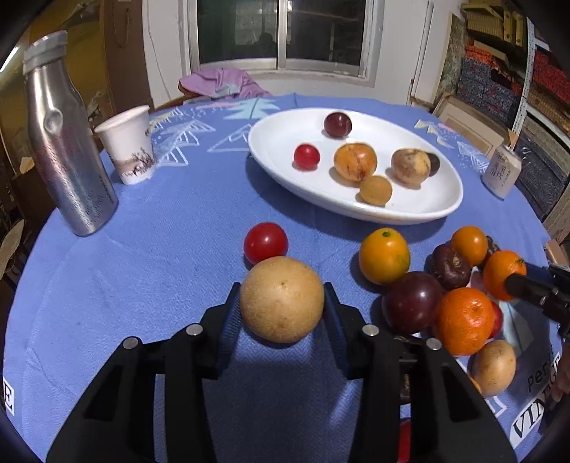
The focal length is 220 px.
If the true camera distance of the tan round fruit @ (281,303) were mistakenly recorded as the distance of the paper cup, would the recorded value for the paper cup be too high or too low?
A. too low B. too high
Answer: A. too low
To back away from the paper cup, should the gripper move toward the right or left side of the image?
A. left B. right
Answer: B. right
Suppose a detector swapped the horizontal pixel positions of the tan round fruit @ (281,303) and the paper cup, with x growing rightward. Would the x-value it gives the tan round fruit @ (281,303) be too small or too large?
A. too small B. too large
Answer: A. too small
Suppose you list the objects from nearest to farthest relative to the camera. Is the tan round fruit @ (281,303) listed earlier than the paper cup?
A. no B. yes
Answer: B. yes
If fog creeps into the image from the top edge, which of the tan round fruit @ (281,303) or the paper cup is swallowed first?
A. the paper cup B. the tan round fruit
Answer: A. the paper cup
